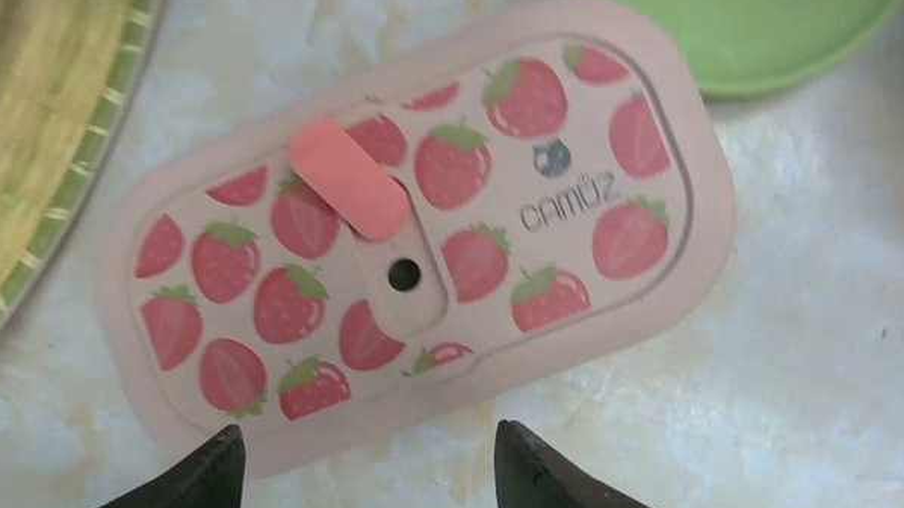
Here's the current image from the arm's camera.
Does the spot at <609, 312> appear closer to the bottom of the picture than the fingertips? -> No.
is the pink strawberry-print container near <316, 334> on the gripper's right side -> No.
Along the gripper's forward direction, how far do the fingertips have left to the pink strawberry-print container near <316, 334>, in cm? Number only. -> 4.9
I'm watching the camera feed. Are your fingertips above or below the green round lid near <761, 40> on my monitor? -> Below.
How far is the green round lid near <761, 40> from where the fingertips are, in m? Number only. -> 0.188
